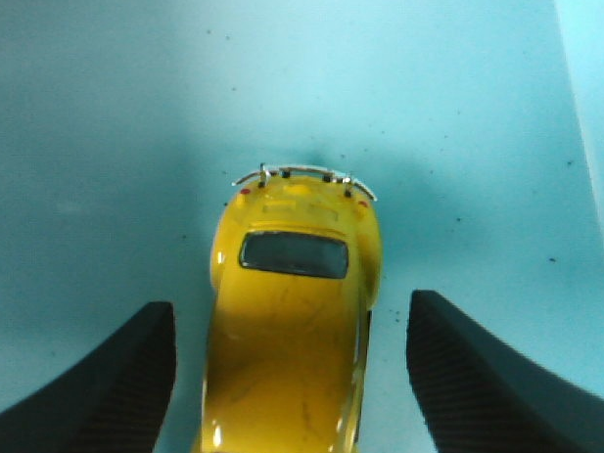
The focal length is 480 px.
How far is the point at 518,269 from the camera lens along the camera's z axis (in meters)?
0.150

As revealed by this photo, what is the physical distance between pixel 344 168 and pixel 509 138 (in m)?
0.052

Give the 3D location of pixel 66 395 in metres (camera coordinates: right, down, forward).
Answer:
(-0.036, 0.026, 0.076)

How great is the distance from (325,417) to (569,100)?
11.8 centimetres

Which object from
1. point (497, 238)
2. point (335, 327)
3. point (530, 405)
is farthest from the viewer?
point (497, 238)

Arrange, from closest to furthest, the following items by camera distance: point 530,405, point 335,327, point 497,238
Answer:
point 530,405 < point 335,327 < point 497,238

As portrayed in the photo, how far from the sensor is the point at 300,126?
153 millimetres

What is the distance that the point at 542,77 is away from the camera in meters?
0.147

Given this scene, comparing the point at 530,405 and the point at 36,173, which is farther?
the point at 36,173

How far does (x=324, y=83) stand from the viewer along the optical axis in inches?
5.97

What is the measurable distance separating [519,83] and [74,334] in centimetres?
16.2

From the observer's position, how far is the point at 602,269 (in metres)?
0.149

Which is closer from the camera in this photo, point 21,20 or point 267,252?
point 267,252

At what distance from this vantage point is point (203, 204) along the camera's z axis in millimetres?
155

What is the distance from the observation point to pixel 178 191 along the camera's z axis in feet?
0.508

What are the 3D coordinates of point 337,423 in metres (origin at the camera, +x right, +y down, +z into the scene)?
(0.008, 0.043, 0.109)

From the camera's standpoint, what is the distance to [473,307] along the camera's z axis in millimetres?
151

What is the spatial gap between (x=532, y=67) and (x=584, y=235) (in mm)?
54

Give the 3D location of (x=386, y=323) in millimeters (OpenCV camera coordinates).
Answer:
(26, 30, 153)

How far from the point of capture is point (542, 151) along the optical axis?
0.149m

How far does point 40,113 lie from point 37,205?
3.0cm

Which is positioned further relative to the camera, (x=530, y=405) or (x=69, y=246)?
(x=69, y=246)

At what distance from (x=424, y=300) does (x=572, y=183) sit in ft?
0.246
